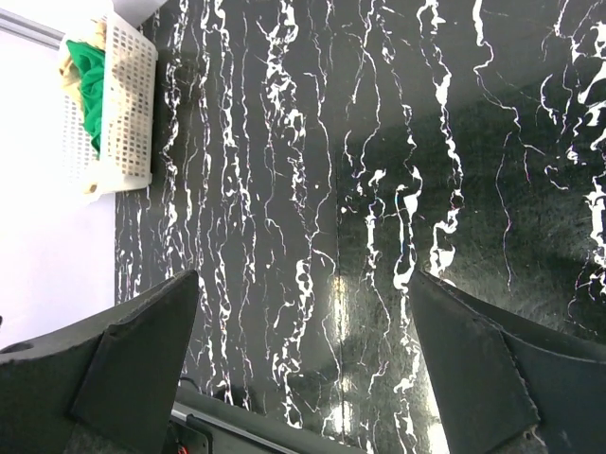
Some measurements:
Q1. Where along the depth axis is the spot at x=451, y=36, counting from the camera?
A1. around 343 mm

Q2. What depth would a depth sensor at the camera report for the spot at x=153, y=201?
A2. around 692 mm

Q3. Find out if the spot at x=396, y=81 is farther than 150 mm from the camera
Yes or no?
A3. yes

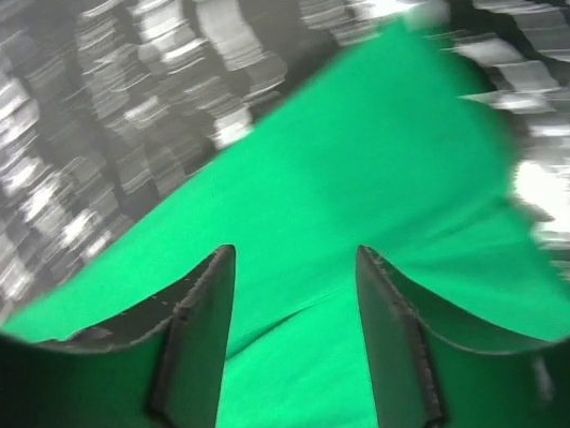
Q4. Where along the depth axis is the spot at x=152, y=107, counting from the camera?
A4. around 315 mm

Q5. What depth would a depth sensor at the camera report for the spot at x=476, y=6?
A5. around 202 mm

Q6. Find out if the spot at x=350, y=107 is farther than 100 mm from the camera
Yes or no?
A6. yes

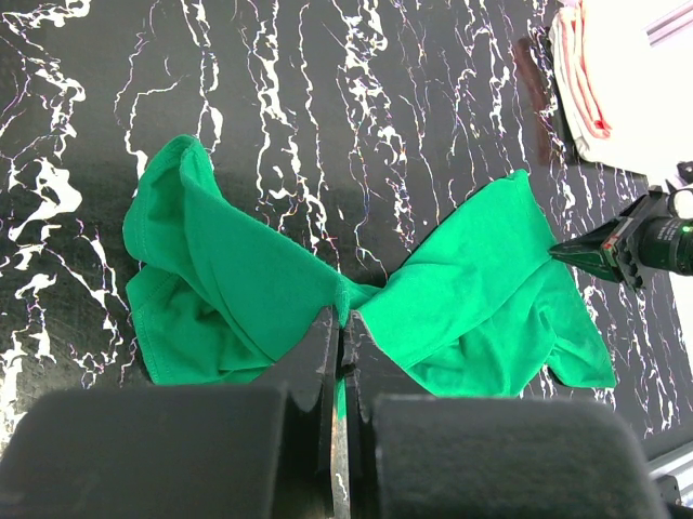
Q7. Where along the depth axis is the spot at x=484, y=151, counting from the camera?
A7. around 521 mm

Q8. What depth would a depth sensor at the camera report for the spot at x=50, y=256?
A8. around 272 mm

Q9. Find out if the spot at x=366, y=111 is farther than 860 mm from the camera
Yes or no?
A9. no

